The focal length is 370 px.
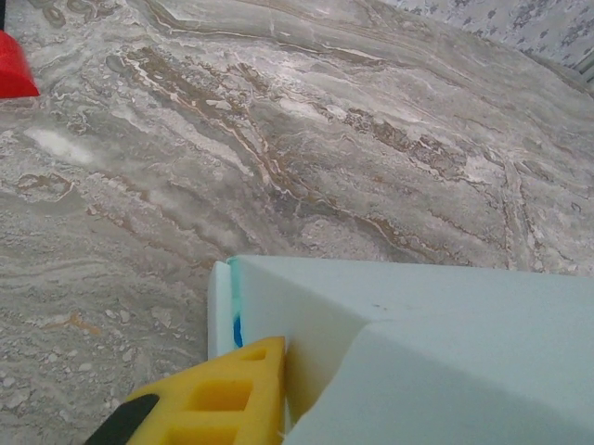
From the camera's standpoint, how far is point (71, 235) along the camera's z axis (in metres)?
0.167

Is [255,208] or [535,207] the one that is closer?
[255,208]

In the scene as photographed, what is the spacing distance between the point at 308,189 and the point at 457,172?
0.149 meters

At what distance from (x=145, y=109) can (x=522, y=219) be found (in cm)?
31.0

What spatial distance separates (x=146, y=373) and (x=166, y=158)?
0.115 meters

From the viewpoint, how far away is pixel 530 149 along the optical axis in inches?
15.07

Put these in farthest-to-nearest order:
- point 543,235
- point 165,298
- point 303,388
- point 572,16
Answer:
point 572,16 > point 543,235 > point 165,298 > point 303,388

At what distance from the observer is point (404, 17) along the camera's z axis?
42.0 centimetres

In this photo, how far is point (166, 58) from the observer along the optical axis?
244mm

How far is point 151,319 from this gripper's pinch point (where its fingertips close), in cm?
9.9

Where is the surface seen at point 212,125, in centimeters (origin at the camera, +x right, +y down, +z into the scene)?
(-5.7, -6.2, 23.1)

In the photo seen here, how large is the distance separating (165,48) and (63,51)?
61 millimetres

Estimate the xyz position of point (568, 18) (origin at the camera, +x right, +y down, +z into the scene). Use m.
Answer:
(0.388, -0.298, 0.524)

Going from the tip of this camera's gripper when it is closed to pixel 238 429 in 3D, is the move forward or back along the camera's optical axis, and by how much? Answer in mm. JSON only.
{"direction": "back", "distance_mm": 38}

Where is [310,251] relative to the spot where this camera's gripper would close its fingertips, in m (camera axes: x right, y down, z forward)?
(0.004, -0.018, 0.121)

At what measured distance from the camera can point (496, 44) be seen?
1.599 ft

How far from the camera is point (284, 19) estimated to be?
321 mm

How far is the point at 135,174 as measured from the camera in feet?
0.637

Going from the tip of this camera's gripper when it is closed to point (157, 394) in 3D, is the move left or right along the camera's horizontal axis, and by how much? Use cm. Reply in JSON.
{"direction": "left", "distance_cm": 2.7}

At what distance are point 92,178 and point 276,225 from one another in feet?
0.326

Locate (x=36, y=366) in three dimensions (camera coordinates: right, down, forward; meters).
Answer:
(-0.103, 0.056, 0.140)

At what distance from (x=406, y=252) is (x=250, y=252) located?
0.354ft

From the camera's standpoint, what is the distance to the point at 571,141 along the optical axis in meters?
0.434

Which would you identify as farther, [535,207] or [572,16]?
[572,16]

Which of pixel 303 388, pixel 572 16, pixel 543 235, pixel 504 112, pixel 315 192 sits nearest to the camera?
pixel 303 388

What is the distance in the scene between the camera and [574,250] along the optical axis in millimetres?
323

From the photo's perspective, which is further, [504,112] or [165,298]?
[504,112]
